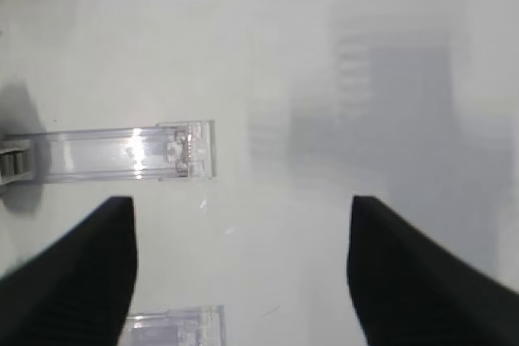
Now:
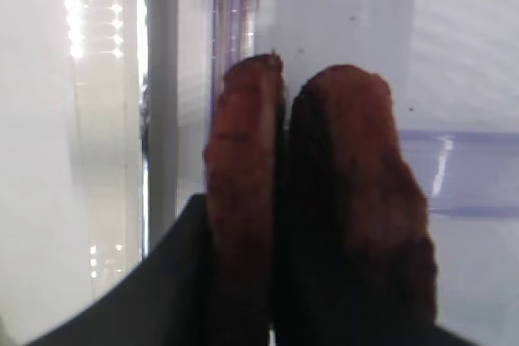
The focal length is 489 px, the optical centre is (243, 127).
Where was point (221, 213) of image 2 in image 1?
moved
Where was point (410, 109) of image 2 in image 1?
[54, 120]
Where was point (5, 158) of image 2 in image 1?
out of view
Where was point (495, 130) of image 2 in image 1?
[102, 128]
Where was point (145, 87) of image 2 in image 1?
out of view
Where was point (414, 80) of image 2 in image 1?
[51, 105]
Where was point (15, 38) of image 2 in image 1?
out of view
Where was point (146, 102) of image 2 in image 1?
out of view
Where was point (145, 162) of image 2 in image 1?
out of view
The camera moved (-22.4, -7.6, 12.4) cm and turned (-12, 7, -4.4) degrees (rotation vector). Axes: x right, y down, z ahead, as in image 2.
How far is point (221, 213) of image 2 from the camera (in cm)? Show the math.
Match in image 1: it moved, so can't triangulate
Depth ≈ 9.4 cm
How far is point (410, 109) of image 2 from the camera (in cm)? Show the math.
Match in image 1: (54, 120)
Lens distortion: small
With the camera's turn undone = (54, 120) rotated by (12, -7, 4.4) degrees = (-20, -6)
Disparity in x = -20 − 410 = -430 px
Pixels from centre = -20 − 243 = -263 px
Depth = (focal length × move right − pixels from centre × move ahead) / disparity = (489 × (-22.4) − (-263) × 12.4) / (-430) = (-10953.6 − (-3261.2)) / (-430) = -7692.4 / (-430) = 17.9 cm
